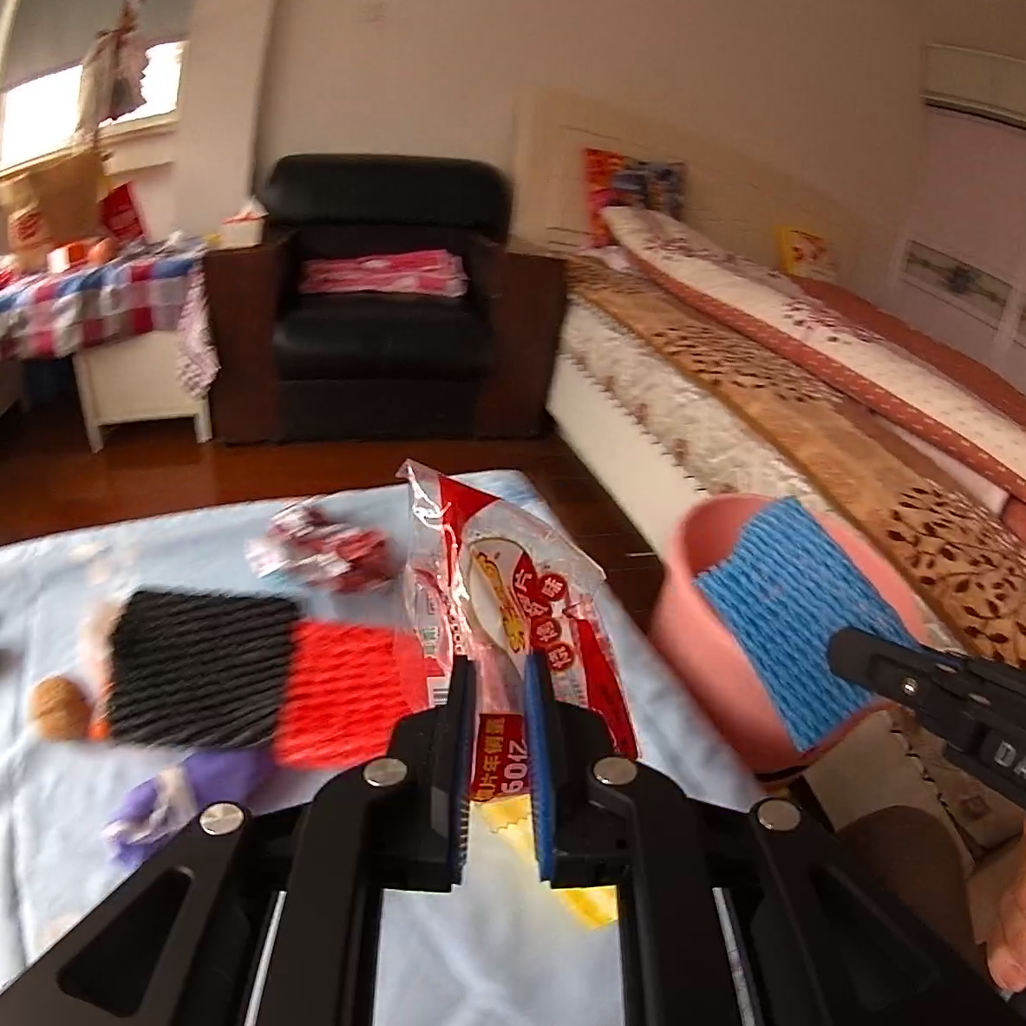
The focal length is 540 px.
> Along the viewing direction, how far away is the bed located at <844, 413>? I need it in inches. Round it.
About 30 in
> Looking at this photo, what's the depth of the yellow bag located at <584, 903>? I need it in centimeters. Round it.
About 18 cm
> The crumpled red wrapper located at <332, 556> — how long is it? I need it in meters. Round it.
About 0.08 m
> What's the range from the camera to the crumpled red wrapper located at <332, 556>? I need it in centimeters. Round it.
About 30 cm
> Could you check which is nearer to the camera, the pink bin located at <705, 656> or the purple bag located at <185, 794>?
The purple bag
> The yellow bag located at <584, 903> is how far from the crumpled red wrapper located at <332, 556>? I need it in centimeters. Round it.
About 23 cm
